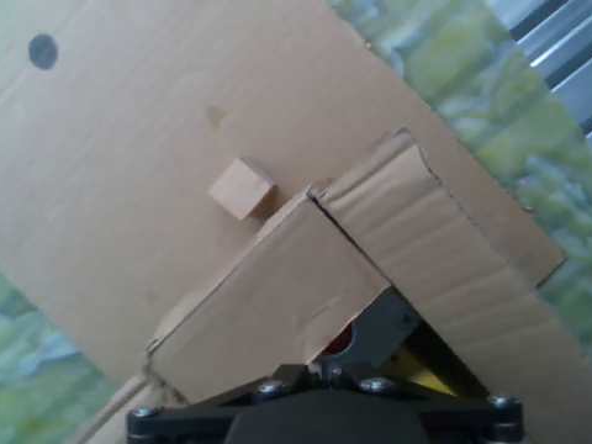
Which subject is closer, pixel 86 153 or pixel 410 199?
pixel 410 199

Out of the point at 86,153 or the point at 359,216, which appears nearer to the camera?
the point at 359,216

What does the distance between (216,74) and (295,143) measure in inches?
2.50

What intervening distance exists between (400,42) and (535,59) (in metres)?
0.091

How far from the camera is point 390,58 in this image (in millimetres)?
348

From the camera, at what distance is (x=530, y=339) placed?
208mm

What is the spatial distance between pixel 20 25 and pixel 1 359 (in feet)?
0.690

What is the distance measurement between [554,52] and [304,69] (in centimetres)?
16.4

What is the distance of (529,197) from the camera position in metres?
0.364

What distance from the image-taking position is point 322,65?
346 mm

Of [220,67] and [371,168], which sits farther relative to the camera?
[220,67]

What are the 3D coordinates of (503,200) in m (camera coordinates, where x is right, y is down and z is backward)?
(0.138, -0.014, -0.363)

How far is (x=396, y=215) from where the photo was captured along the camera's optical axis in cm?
19.9

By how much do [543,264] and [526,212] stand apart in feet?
0.126

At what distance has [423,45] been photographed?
0.347 metres

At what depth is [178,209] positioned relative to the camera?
1.172ft

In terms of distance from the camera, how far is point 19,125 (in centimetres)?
35.0

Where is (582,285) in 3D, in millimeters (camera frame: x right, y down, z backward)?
(199, 44, -376)

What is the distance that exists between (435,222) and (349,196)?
0.032m

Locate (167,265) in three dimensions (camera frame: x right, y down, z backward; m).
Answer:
(-0.082, 0.028, -0.363)

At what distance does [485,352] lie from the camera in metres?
0.214
